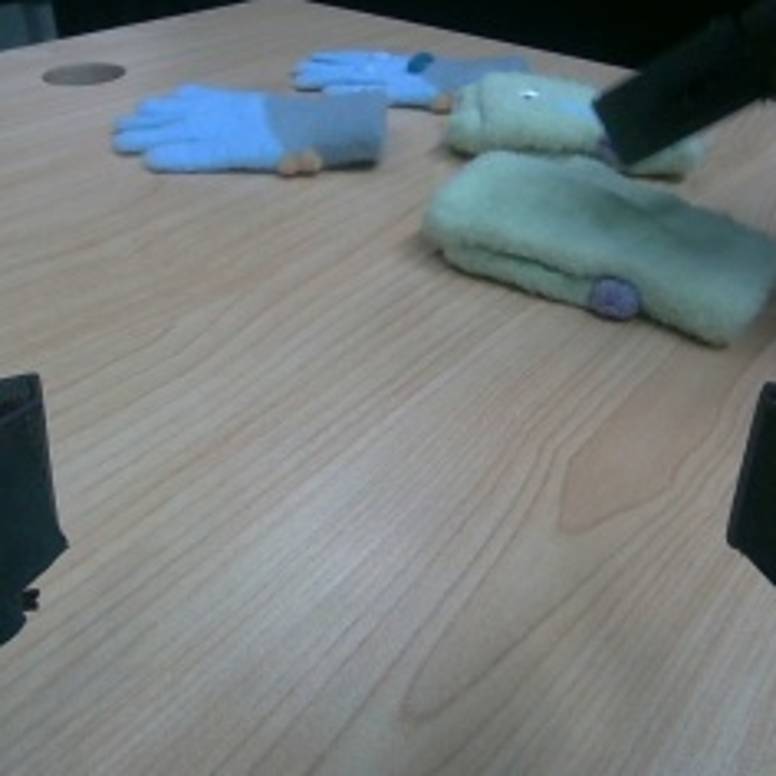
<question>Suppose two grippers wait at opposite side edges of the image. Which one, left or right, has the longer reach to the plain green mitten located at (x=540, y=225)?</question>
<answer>Left</answer>
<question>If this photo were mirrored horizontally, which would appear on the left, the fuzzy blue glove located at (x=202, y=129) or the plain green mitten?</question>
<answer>The plain green mitten</answer>
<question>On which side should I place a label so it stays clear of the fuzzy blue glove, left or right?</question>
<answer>Right</answer>
